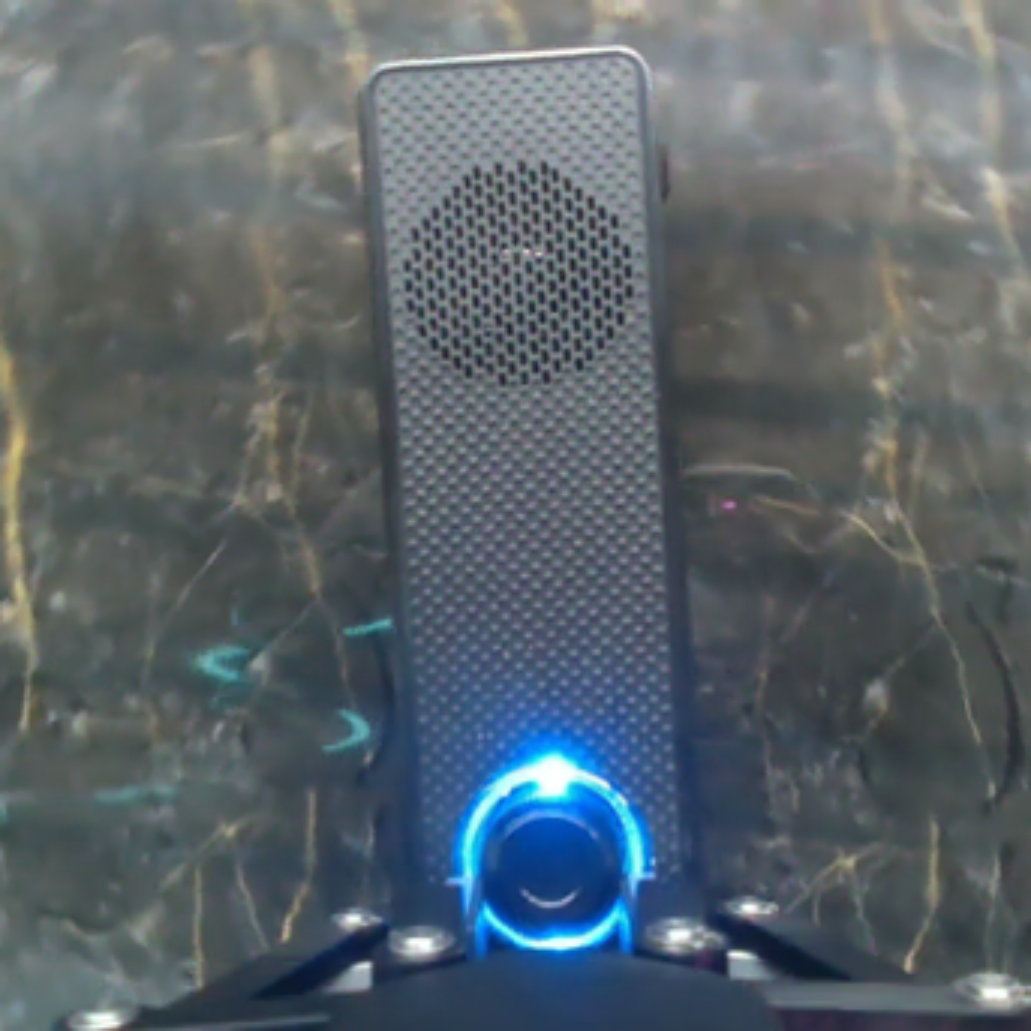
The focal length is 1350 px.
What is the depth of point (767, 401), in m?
0.32
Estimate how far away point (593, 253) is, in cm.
22.7
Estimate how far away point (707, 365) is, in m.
0.32
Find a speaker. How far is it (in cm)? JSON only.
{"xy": [512, 160], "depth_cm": 22.8}
